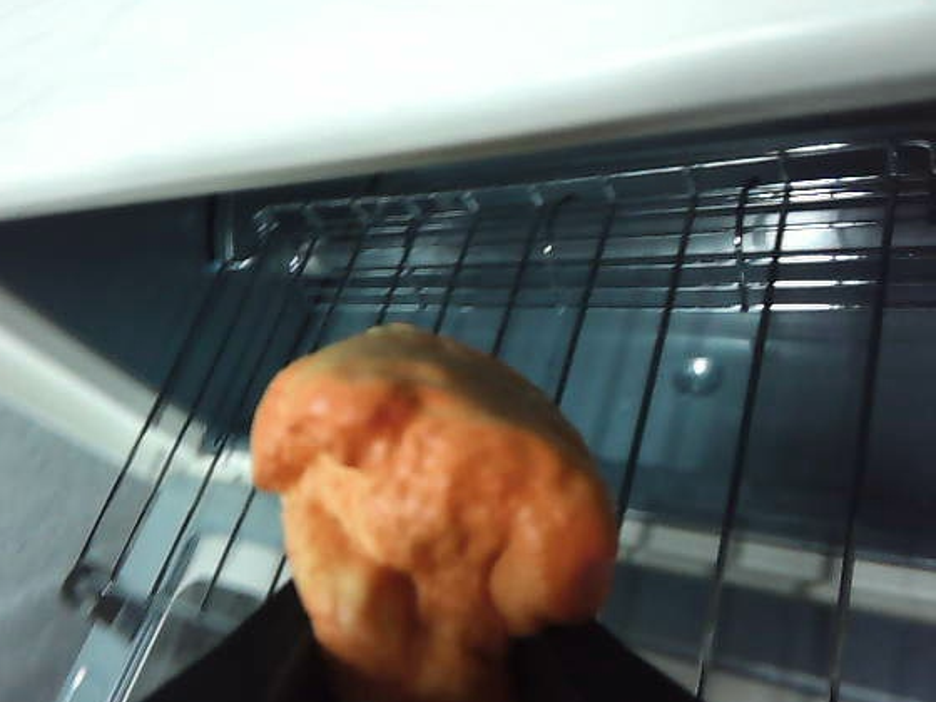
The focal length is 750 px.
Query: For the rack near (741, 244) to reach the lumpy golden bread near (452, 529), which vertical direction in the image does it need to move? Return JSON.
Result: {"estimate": "down"}
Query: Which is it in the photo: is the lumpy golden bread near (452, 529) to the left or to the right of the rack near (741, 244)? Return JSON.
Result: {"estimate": "left"}
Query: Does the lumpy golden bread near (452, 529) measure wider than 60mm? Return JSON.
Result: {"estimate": false}
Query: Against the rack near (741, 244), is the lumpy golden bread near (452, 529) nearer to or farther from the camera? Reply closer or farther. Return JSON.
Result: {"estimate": "closer"}
